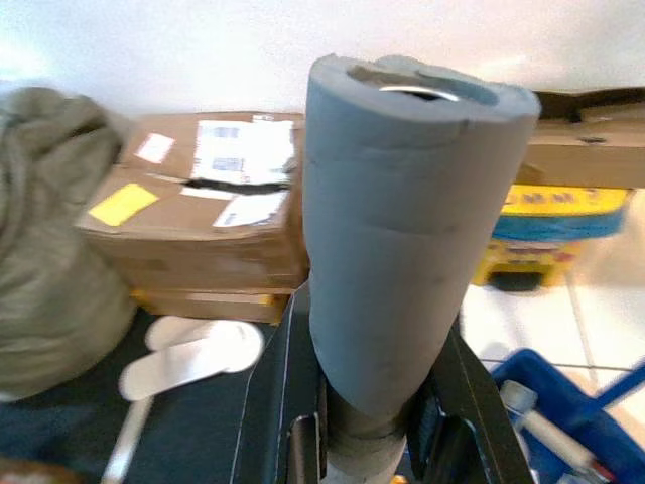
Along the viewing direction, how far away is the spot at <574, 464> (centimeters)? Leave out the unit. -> 62.6
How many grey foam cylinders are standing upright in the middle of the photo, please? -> There is one grey foam cylinder in the middle of the photo.
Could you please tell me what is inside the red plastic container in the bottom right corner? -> The plastic container in the bottom right corner is actually blue, not red, and it holds some assorted items, including a whitish cylindrical one.
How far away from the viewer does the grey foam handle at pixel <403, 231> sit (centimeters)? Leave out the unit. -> 6.4
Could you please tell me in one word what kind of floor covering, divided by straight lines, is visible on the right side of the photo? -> Tiles
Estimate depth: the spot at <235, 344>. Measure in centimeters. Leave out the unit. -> 85.6
